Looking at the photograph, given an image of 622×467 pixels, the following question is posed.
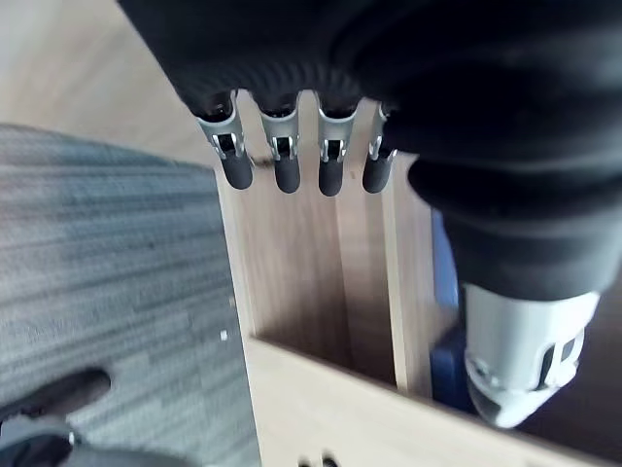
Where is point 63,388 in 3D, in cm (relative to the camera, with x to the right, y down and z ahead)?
(-44.7, 25.5, 51.1)

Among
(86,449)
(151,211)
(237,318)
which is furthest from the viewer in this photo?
(237,318)

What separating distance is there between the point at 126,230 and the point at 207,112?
0.581 m

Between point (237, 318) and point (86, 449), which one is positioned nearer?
point (86, 449)

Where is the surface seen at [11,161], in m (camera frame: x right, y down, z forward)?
(-0.486, -0.125, 0.459)

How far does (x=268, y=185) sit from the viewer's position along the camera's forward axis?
73.5cm

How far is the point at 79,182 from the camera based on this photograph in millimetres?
523

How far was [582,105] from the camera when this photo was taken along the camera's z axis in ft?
0.118

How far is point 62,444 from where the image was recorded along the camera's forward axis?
9.93 inches

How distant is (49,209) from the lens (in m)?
0.494

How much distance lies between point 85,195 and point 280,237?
404 mm

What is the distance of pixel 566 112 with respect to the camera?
0.120ft

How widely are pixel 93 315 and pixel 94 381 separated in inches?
4.82

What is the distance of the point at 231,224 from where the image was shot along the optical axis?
2.291ft

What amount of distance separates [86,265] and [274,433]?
22.16 inches

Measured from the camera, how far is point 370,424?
503 mm

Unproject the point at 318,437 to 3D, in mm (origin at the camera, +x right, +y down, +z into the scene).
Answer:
(-4, 403, 612)

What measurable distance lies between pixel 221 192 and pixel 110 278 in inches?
11.36

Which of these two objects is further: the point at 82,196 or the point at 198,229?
the point at 198,229

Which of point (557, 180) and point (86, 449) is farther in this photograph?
point (86, 449)

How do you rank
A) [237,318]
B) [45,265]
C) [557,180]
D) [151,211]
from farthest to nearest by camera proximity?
[237,318]
[151,211]
[45,265]
[557,180]

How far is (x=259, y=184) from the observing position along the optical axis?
0.717m

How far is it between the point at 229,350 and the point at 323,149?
720 millimetres
